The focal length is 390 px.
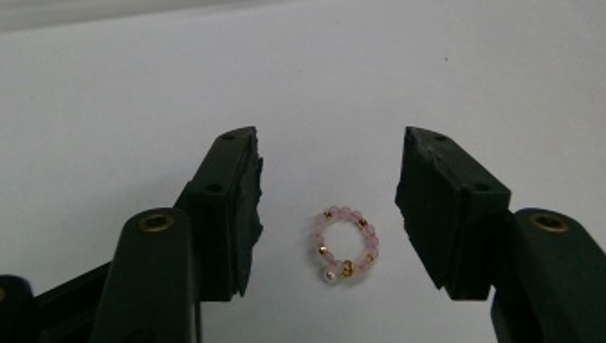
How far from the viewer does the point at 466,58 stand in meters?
0.211

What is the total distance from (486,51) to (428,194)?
0.165 m

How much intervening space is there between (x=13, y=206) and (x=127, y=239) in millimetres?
88

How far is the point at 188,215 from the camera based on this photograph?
0.076 metres

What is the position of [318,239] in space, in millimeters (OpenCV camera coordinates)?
(6, 24, 143)

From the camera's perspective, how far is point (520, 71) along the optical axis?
0.713ft

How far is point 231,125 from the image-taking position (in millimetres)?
159

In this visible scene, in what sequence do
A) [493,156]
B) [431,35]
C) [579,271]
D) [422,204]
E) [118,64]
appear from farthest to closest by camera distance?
[431,35] → [493,156] → [118,64] → [422,204] → [579,271]

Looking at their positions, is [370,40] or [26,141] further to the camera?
[370,40]

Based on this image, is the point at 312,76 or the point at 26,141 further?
the point at 312,76

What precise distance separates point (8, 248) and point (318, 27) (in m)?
0.158

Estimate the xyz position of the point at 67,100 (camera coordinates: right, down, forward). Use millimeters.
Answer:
(-91, -27, 148)

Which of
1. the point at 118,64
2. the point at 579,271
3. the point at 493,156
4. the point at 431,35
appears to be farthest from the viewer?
the point at 431,35

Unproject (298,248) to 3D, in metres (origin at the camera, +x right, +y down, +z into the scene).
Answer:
(-0.002, 0.028, 0.143)

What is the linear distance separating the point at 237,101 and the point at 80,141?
61 mm

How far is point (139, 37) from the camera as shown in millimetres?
169

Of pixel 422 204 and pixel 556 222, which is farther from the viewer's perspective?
pixel 422 204

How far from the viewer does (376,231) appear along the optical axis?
152 millimetres

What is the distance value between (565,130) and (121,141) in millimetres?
215

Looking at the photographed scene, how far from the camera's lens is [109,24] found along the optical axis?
0.553 ft

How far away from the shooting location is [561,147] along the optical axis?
19.7 cm

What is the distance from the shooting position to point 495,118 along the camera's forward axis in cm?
19.5

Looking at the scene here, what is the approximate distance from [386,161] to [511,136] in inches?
2.85
